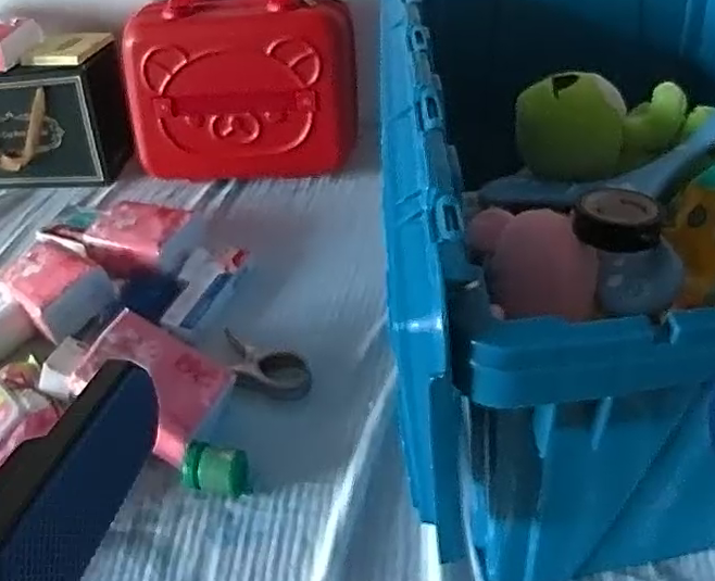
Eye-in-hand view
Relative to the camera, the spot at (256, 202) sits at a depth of 84.2 centimetres.
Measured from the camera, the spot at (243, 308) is 69.3 centimetres away.
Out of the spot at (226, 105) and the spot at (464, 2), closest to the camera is the spot at (464, 2).
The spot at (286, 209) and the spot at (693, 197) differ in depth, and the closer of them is the spot at (693, 197).
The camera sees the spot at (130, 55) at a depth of 75.4 centimetres.
